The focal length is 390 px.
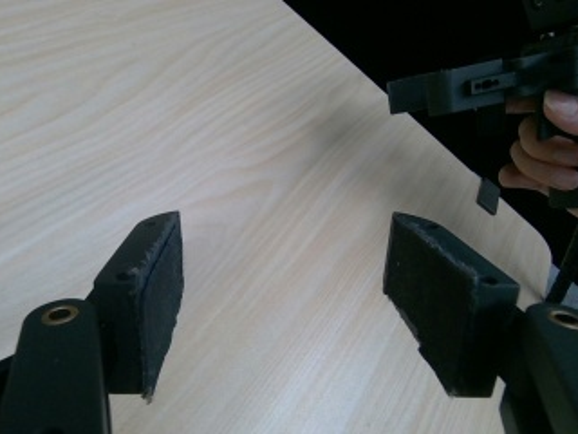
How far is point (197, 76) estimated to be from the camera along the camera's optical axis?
30.6 centimetres

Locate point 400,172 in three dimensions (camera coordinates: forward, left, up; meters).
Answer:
(0.366, -0.099, 0.040)

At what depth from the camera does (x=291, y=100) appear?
0.346 meters

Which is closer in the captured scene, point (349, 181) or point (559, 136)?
point (559, 136)

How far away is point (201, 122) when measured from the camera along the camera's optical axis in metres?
0.283

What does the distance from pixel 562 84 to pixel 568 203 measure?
0.092 metres

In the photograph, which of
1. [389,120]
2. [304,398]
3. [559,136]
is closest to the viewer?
[304,398]

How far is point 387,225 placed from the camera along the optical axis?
0.320 metres

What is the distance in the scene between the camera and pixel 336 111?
1.218 feet

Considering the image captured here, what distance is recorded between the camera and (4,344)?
0.520 feet

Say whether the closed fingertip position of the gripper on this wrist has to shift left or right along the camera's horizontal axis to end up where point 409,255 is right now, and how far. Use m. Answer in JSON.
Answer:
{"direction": "right", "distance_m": 0.029}

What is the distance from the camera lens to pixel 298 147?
31.9 cm

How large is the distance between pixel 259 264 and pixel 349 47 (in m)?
0.362

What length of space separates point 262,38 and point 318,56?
0.211ft

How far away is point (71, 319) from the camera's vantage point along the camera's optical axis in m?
0.061

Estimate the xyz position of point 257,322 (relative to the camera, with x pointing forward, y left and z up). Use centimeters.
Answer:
(22.2, 1.8, -6.0)

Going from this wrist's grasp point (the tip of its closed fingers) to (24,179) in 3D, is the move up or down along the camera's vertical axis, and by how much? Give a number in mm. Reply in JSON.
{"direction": "up", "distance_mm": 27}

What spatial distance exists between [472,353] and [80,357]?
0.068m

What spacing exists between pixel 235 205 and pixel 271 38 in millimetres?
210

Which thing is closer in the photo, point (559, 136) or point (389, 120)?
point (559, 136)

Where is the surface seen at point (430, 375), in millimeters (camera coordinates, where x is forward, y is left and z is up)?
(263, -91, -102)

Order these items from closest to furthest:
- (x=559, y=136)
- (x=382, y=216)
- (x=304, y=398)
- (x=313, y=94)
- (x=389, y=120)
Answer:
(x=304, y=398) < (x=559, y=136) < (x=382, y=216) < (x=313, y=94) < (x=389, y=120)

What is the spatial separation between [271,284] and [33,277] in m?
0.130

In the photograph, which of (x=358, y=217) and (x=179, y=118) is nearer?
(x=179, y=118)

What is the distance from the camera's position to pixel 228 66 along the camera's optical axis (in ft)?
1.082

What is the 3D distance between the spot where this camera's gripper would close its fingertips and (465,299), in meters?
0.051

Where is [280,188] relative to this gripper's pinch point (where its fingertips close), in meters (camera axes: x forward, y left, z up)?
(0.172, 0.006, 0.027)
